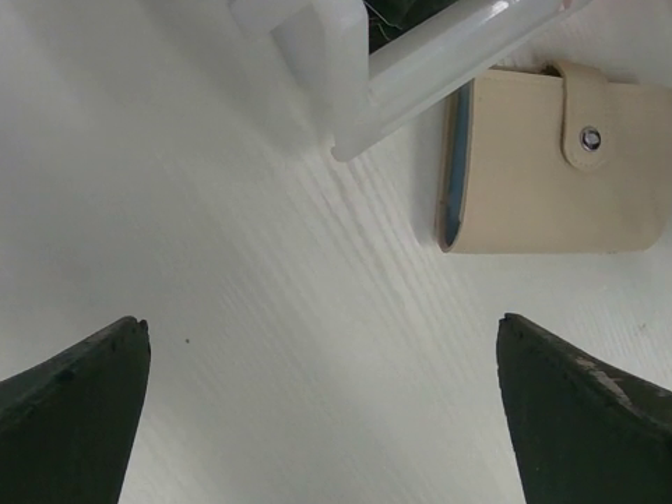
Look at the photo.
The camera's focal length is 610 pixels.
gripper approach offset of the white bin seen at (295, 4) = 0.07 m
